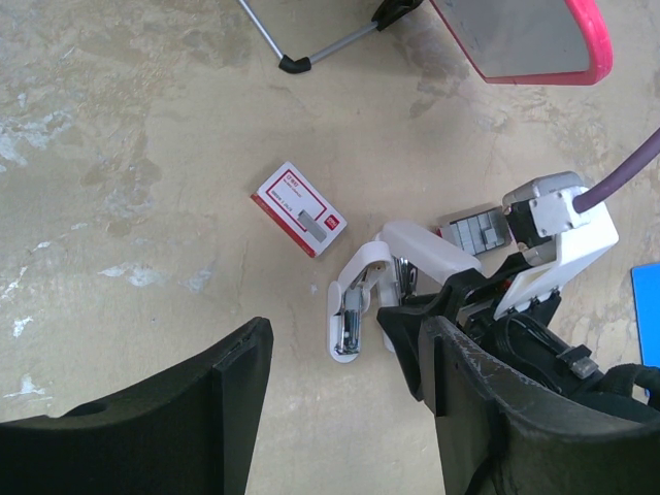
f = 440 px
### Depth of the point at column 134, row 30 from the viewer in inches? Tell me briefly.
Roughly 12.9 inches from the viewpoint.

### Find the depth of the point at column 243, row 449. I need it in inches. Tell me briefly.
Depth: 4.6 inches.

### I'm trying to tell which is farther from the camera, the point at column 527, row 129 or the point at column 334, row 274. Tell me briefly.
Probably the point at column 527, row 129.

### How far is the point at column 334, row 274 away from the point at column 571, row 383 in inches? Tell me briefly.
approx 7.9 inches

### depth from camera for the point at column 571, row 383
I need it in inches. Tell me briefly.
Roughly 8.5 inches.

